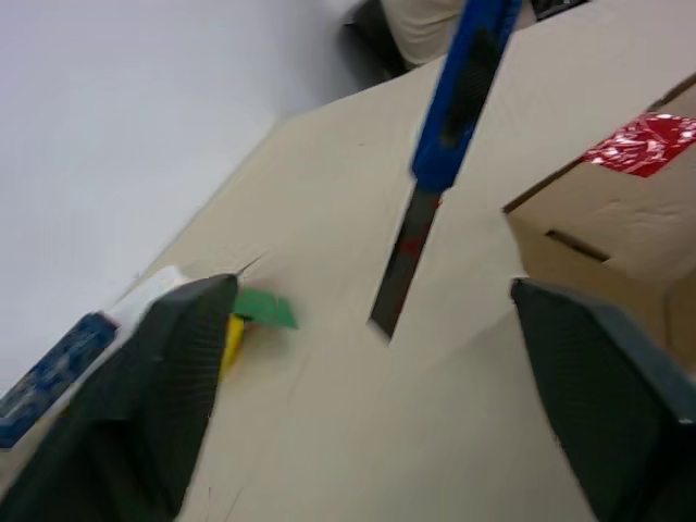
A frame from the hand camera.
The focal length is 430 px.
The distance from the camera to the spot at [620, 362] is 64mm.
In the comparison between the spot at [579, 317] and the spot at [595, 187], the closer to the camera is the spot at [579, 317].
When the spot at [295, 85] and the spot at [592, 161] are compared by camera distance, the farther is the spot at [295, 85].
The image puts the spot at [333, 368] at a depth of 292mm.
